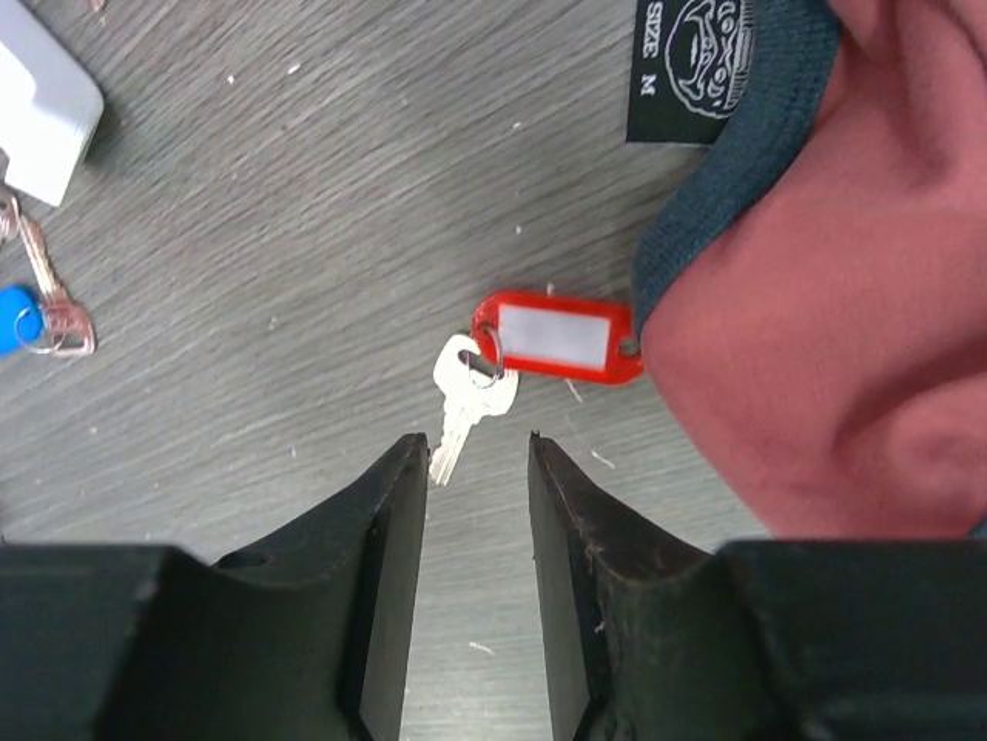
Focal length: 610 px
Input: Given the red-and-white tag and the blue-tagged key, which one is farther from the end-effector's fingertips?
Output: the blue-tagged key
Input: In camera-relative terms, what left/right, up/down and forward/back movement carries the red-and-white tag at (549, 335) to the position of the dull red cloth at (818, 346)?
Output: 5.3cm to the right / 0.4cm down / 3.3cm back
